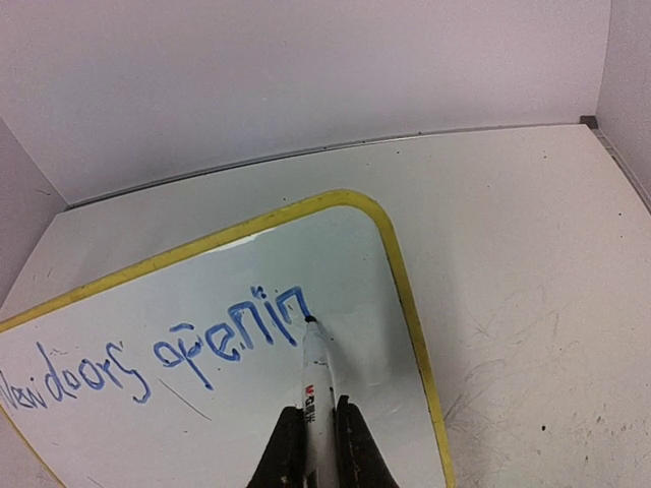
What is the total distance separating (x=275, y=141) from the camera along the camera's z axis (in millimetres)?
575

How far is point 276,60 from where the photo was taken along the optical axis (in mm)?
459

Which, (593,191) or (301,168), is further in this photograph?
(301,168)

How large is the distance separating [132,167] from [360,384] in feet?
2.252

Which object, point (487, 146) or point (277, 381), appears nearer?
point (277, 381)

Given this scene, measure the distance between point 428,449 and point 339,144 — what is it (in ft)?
1.566

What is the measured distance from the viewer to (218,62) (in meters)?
0.468

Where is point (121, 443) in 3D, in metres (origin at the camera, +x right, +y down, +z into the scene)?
(-0.120, 0.119, 0.168)

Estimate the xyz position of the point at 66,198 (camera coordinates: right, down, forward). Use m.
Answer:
(-0.664, -0.129, 0.758)

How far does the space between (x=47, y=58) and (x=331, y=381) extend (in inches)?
28.66

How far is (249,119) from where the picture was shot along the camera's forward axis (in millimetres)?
544

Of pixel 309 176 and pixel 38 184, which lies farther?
pixel 38 184

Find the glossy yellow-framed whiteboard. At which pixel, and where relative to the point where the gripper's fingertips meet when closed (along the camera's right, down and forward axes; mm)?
(405, 295), offset (33, -32, 47)

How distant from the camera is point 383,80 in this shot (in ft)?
1.526

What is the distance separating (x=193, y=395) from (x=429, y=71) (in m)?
0.485

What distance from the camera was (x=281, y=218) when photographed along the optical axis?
133 millimetres

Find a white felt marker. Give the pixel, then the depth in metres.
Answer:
(317, 368), 0.106 metres

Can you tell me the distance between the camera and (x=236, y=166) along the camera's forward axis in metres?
0.615

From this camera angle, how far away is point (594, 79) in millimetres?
382
